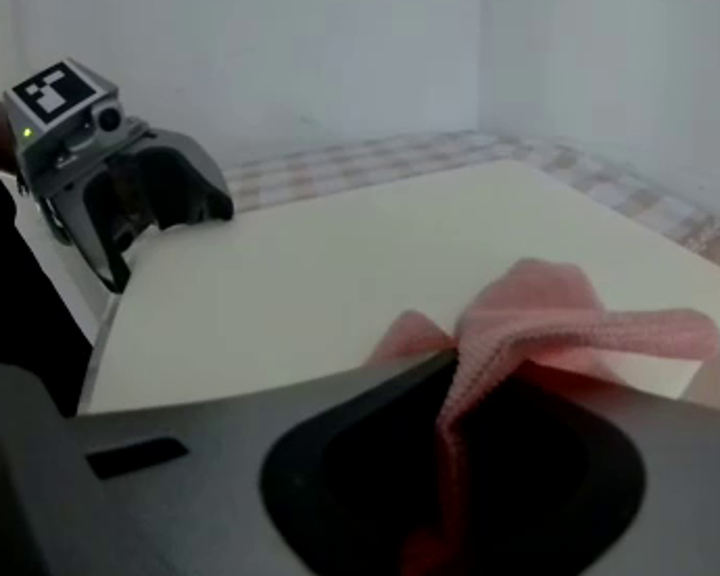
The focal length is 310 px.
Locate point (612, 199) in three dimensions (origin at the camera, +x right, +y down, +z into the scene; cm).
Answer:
(30.5, -9.4, 29.2)

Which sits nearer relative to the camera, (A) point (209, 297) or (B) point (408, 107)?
(A) point (209, 297)

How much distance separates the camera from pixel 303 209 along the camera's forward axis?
0.812 feet

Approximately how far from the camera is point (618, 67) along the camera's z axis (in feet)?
0.90

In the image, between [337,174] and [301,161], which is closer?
[337,174]

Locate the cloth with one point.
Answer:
(554,320)

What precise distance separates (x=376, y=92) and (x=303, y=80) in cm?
15.3

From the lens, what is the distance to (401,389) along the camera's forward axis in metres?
0.09

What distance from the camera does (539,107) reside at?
456 mm

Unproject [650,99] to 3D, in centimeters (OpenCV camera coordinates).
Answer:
(38.7, -24.0, 25.2)

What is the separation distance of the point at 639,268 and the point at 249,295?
225 mm

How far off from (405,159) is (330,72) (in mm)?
258

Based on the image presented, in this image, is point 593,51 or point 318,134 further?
point 318,134

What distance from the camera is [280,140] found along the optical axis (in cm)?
60.4

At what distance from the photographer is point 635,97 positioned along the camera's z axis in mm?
270

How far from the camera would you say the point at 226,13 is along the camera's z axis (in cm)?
43.8

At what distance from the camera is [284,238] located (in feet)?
0.72

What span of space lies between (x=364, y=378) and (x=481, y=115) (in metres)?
0.75

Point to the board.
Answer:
[353,261]
